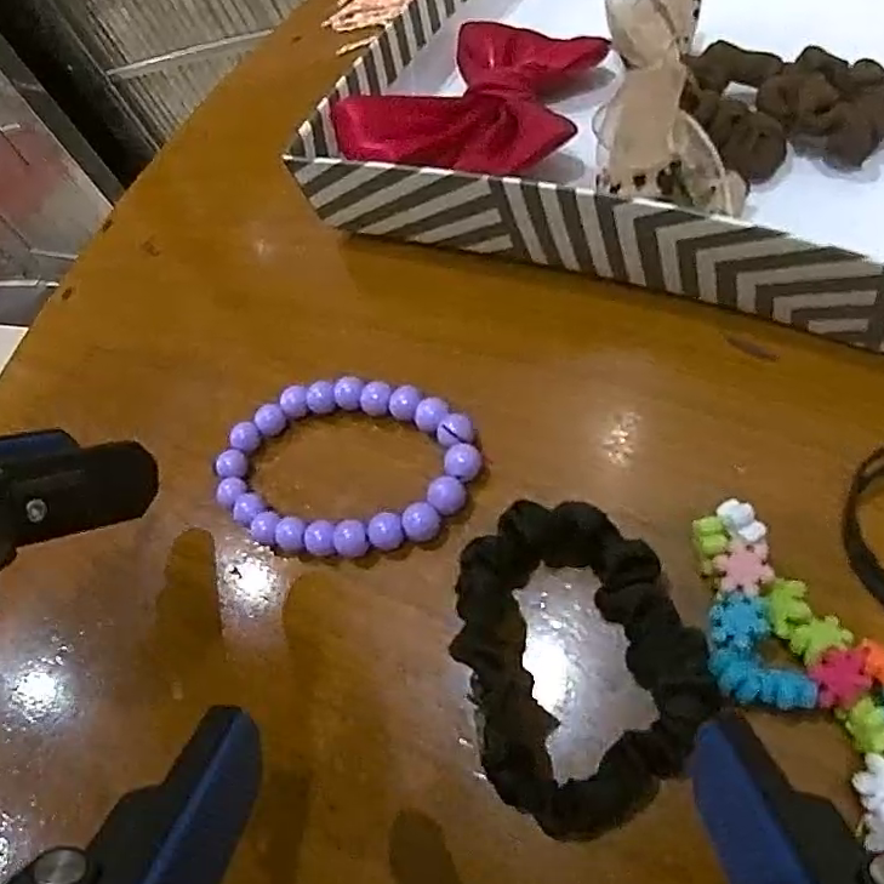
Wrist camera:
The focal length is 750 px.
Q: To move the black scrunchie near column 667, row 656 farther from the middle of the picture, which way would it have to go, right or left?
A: Right.
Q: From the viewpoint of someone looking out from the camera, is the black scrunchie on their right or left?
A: Right.
